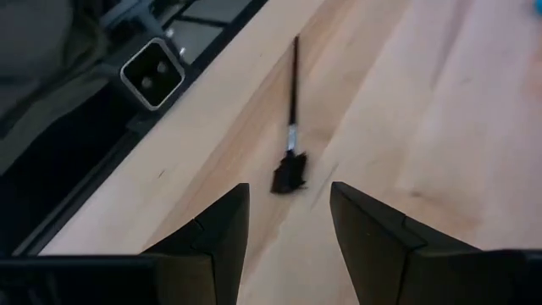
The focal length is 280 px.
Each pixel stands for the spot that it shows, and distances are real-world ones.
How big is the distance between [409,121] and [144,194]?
0.186 meters

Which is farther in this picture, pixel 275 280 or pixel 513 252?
pixel 275 280

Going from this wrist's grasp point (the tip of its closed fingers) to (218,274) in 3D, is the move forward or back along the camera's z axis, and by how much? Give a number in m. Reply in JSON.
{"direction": "back", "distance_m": 0.046}

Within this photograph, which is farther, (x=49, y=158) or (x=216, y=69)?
(x=49, y=158)

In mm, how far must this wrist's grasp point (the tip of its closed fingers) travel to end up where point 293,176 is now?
60

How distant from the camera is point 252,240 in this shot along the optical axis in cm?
15.9

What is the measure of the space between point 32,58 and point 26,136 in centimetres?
14.2

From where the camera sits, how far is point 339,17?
0.253 metres

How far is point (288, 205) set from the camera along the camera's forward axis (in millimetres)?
166

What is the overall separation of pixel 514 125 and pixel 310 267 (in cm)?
14.3

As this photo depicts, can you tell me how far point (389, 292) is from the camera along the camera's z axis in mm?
66

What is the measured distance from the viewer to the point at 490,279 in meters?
0.039

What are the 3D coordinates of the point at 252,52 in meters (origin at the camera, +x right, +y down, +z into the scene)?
(-0.016, -0.090, 0.255)

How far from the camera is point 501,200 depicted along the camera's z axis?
0.139 meters

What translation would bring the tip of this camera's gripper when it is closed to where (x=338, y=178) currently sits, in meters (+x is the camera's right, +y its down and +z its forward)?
(0.031, -0.002, 0.058)

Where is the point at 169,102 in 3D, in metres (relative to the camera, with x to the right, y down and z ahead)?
(-0.085, -0.040, 0.235)

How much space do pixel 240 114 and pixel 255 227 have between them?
0.091 metres

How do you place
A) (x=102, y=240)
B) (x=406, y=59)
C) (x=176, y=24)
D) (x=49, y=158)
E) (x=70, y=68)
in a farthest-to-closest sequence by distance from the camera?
(x=176, y=24) → (x=70, y=68) → (x=49, y=158) → (x=406, y=59) → (x=102, y=240)

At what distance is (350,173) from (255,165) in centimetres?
6.2

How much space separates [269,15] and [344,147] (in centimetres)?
17.8

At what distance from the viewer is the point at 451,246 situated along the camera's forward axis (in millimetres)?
59

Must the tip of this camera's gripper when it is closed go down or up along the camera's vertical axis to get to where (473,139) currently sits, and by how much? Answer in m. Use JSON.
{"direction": "up", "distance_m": 0.025}

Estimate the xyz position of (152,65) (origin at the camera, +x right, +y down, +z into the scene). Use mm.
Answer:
(-90, -65, 212)

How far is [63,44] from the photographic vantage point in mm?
521

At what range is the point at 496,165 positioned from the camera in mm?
149

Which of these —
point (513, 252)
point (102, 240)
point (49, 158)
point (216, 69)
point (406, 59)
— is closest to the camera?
point (513, 252)

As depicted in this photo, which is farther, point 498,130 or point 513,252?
point 498,130
